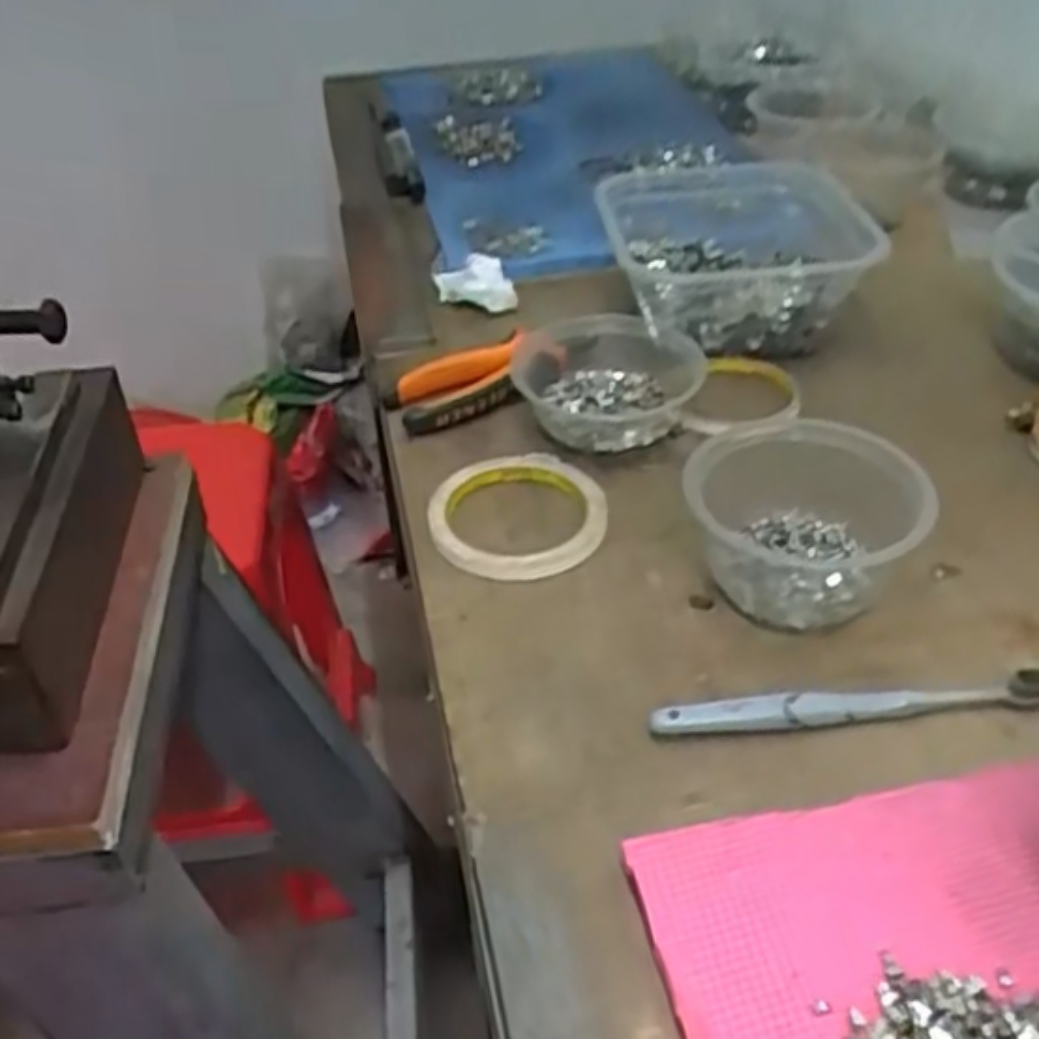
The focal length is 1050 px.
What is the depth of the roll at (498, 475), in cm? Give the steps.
Endpoints: (427, 516), (607, 516)
Actual span ~ 10.1 cm
Apparent span = 607 - 427 = 180 px
Distance from the camera = focal length * actual span / apparent span = 1050 * 10.1 / 180 = 58.9 cm
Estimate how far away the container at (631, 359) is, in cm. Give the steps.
Endpoints: (511, 376), (706, 376)
Actual span ~ 12.4 cm
Apparent span = 706 - 511 = 195 px
Distance from the camera = focal length * actual span / apparent span = 1050 * 12.4 / 195 = 66.8 cm
